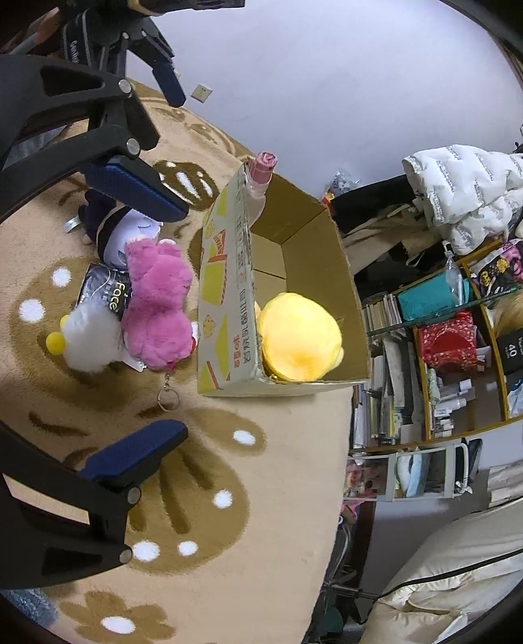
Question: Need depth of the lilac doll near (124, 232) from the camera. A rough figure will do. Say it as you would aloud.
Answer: nineteen centimetres

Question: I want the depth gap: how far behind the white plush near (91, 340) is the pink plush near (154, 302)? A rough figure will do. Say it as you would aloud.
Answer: four centimetres

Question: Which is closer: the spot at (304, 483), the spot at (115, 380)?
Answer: the spot at (115, 380)

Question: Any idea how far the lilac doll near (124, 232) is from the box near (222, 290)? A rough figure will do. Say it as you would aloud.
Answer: eleven centimetres

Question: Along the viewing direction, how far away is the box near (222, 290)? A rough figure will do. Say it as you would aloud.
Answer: twenty-two centimetres

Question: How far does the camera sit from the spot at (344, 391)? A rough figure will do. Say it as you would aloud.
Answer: forty centimetres

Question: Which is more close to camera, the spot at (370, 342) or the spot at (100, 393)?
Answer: the spot at (100, 393)

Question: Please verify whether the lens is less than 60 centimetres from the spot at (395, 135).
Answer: no

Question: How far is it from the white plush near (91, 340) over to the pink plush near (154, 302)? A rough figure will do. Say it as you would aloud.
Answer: six centimetres

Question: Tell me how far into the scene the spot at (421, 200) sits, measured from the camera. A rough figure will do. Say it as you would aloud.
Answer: seventy-six centimetres

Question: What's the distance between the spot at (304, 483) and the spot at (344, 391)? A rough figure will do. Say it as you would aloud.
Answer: eighteen centimetres

